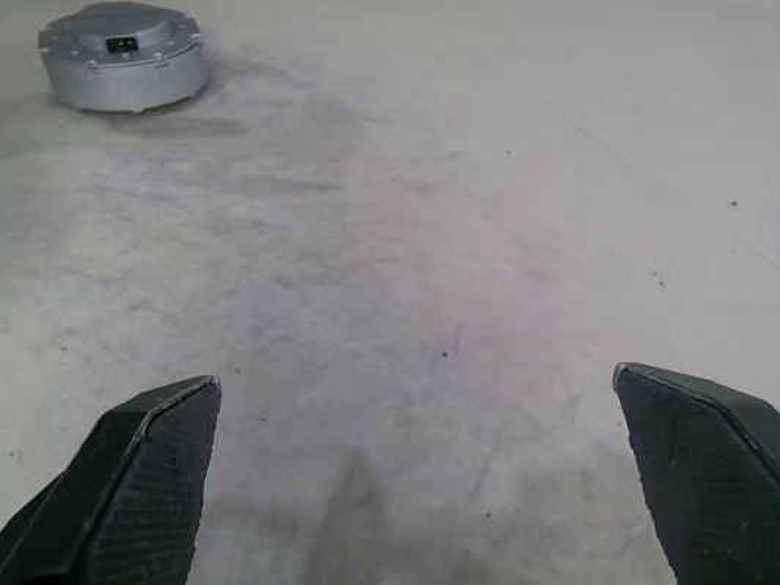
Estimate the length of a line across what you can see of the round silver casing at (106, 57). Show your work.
Physical size ≈ 8.5 cm
Edge pixels: (41, 57), (204, 57)
Size in the image = 204 − 41 = 163 px
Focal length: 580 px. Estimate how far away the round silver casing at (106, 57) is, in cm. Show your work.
Distance = focal length × physical size ÷ size in the image = 580 × 8.5 ÷ 163 = 30.2 cm
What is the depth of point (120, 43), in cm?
30.3
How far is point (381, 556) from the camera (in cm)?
14.4
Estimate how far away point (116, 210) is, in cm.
25.6
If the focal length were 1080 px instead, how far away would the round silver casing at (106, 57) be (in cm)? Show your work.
Distance = focal length × physical size ÷ size in the image = 1080 × 8.5 ÷ 163 = 56.3 cm
